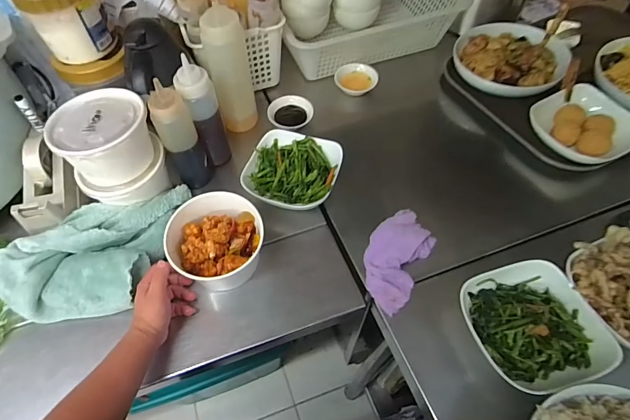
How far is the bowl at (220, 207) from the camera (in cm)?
56.2
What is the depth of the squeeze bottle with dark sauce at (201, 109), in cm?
62.7
